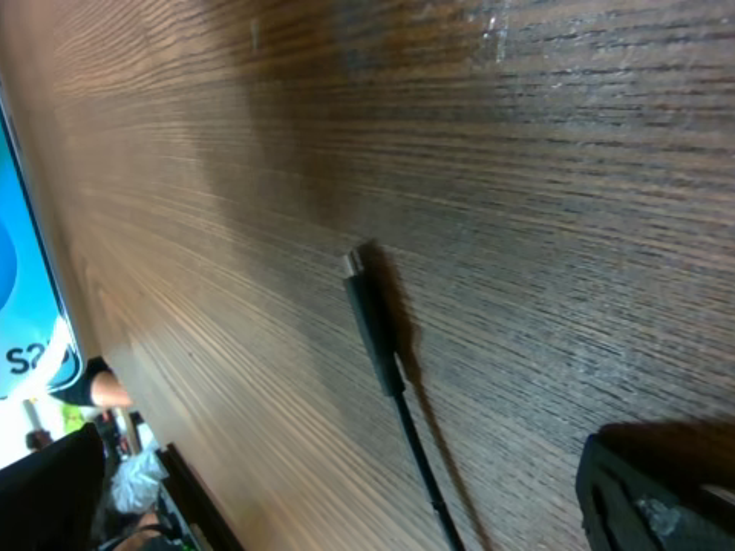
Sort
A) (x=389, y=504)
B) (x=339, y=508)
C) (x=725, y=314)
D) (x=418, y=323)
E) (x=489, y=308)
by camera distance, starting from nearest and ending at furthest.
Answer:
(x=725, y=314) < (x=489, y=308) < (x=418, y=323) < (x=389, y=504) < (x=339, y=508)

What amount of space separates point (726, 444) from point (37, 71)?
0.590 m

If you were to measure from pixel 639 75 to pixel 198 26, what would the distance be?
0.153 meters

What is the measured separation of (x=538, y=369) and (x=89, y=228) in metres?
0.525

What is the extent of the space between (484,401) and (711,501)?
0.052 metres

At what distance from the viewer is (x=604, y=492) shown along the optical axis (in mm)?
89

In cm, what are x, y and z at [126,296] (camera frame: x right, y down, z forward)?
(-22.7, 2.0, 45.6)

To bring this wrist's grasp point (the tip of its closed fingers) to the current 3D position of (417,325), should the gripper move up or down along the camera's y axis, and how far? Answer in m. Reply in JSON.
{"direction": "up", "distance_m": 0.022}

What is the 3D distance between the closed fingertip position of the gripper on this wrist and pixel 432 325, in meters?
0.042

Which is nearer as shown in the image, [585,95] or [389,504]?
[585,95]

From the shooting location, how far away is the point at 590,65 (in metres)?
0.076

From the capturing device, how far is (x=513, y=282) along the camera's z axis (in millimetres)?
100

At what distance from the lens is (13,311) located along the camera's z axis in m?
0.152

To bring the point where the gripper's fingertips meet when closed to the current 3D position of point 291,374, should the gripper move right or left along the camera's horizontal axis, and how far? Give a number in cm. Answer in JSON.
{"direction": "left", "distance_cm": 2.6}

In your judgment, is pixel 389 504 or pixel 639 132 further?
pixel 389 504

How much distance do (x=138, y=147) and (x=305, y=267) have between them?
0.170 metres

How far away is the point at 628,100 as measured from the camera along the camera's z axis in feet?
0.241

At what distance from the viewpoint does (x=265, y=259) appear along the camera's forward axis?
0.187m

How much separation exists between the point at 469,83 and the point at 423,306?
0.053 meters

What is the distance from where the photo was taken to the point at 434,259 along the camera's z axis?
0.115 metres

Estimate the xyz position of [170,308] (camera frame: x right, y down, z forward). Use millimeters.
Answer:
(-134, 23, 332)

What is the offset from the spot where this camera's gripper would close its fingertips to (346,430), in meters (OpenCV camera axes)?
(-0.003, 0.021, 0.084)

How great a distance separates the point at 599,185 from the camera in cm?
8.1

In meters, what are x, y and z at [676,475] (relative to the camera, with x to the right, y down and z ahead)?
(0.047, 0.030, 0.078)

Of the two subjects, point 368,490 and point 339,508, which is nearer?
point 368,490

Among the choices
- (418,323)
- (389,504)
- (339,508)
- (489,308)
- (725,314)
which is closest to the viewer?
(725,314)

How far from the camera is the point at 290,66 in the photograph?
0.446ft
